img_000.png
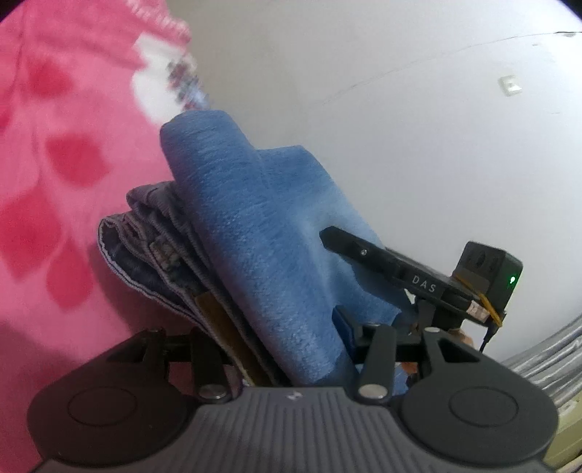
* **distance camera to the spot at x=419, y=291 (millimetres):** 213
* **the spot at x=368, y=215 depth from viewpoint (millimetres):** 941
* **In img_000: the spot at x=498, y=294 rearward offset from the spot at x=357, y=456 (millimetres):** 173
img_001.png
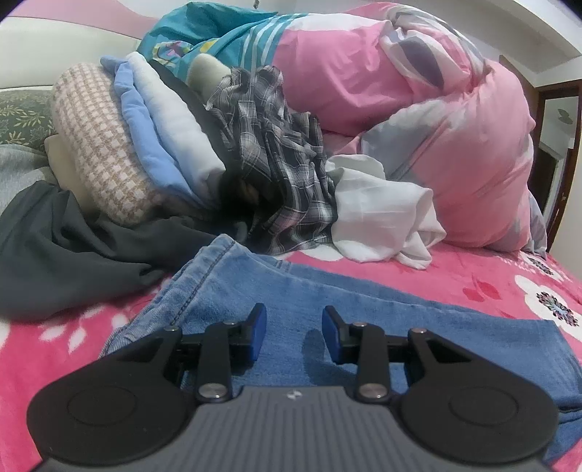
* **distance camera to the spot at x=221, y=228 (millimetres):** 267
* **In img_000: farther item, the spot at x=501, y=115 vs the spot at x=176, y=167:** spot at x=501, y=115
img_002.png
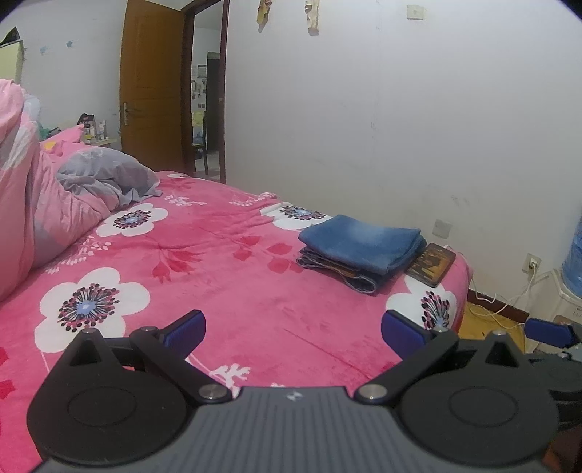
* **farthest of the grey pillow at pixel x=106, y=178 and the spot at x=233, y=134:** spot at x=233, y=134
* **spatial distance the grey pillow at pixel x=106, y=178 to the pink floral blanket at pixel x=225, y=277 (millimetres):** 599
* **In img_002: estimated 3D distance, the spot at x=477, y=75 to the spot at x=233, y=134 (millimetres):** 1634
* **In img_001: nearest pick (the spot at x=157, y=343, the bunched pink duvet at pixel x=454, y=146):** spot at x=157, y=343
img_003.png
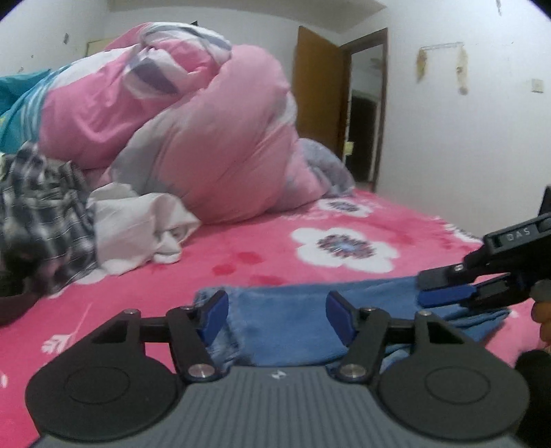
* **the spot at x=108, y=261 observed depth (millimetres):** 385
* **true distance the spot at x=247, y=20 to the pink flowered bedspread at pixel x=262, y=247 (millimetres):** 2562
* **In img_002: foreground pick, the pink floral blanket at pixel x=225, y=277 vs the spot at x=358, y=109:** pink floral blanket at pixel x=225, y=277
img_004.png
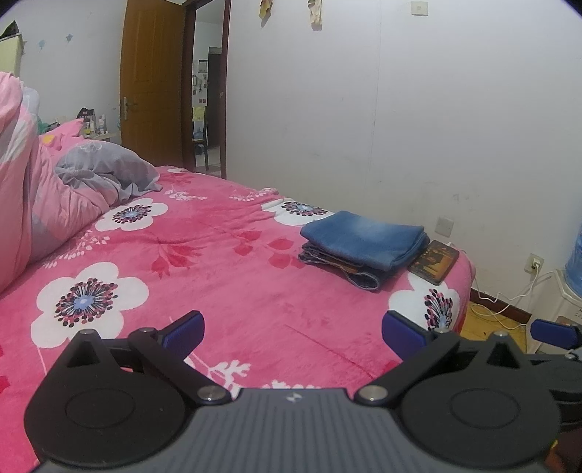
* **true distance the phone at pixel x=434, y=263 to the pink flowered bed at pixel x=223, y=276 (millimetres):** 402
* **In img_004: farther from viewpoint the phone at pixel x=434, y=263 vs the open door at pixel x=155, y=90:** open door
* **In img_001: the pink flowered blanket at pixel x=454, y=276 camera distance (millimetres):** 387
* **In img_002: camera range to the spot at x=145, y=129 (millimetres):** 1891
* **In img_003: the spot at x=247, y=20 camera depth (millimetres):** 1880
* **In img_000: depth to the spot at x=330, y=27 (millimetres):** 769
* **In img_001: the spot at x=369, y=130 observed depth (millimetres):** 451
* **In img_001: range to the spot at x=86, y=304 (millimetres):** 151
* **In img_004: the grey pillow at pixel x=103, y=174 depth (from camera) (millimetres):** 701
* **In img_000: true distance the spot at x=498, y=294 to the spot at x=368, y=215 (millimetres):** 747
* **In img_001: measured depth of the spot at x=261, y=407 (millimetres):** 55
